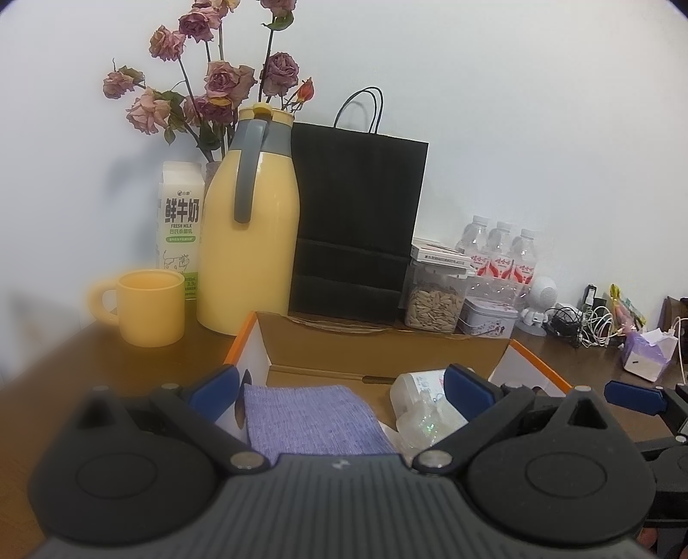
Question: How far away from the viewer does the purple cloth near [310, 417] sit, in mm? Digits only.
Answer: 232

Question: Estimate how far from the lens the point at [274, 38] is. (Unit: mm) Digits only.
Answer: 522

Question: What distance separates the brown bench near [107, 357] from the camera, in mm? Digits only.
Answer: 299

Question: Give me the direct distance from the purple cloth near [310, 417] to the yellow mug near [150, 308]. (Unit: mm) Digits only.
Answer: 237

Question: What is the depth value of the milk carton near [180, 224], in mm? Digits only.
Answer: 465

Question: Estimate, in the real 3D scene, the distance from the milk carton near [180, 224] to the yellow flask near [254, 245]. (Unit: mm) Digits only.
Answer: 173

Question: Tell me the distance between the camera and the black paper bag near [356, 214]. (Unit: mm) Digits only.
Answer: 530

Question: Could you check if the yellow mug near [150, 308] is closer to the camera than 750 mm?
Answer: yep

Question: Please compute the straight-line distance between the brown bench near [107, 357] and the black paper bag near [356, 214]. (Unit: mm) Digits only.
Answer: 431

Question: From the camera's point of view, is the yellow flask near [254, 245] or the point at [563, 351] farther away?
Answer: point at [563, 351]

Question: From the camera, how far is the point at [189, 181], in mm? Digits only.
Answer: 459

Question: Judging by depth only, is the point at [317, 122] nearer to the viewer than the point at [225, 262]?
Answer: nope

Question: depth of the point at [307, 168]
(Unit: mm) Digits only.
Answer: 516

